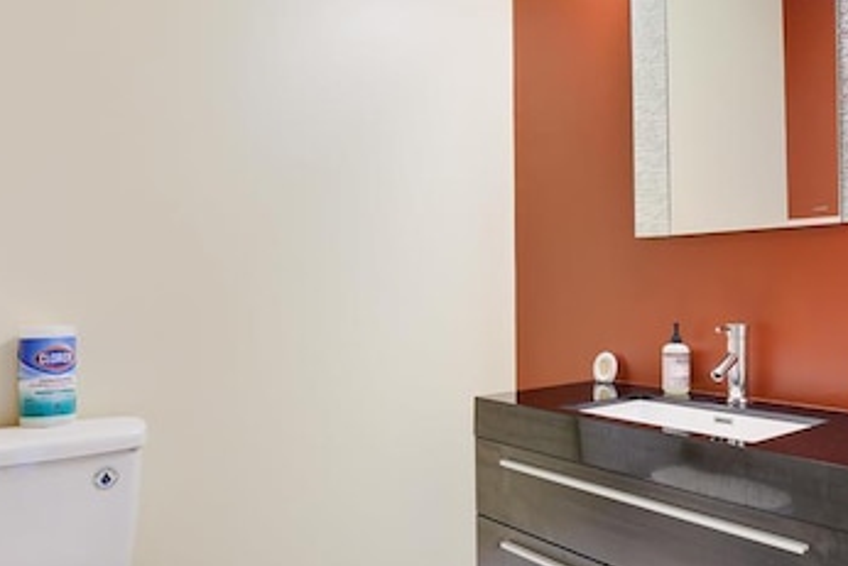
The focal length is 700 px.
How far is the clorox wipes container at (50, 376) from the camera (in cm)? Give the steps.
Edges: (47, 328), (46, 424)
Real size: about 20.7 cm
Size in the image = sqrt((47 - 46)^2 + (424 - 328)^2) = 96 px
Distance from the camera = focal length * real size / size in the image = 700 * 20.7 / 96 = 150.9 cm
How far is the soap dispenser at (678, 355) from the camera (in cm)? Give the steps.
Edges: (676, 322), (676, 396)
Real size: about 20.1 cm
Size in the image = 396 - 322 = 74 px
Distance from the camera = focal length * real size / size in the image = 700 * 20.1 / 74 = 190.1 cm
